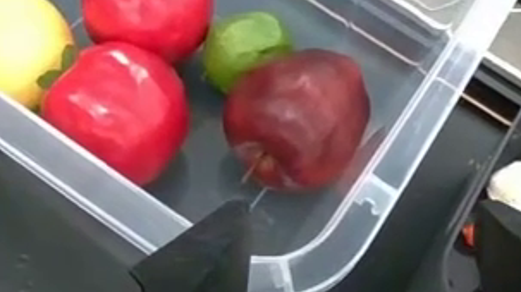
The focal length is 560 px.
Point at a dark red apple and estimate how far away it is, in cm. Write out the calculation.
Position in the image: (298, 102)
Endpoints: (231, 146), (368, 100)
Size in pixels = sqrt((368 - 231)^2 + (146 - 100)^2) = 145 px
Real size: about 7.4 cm
Depth = focal length * real size / size in pixels = 560 * 7.4 / 145 = 28.6 cm
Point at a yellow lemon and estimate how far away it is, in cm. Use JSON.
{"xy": [11, 36], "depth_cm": 26.4}
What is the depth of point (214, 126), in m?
0.322
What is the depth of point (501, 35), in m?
1.567
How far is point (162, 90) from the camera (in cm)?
26.3
